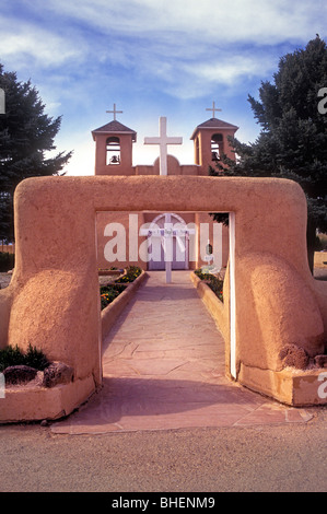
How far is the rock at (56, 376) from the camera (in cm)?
418.0
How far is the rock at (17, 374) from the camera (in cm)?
419.5
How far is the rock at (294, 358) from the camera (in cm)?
460.2
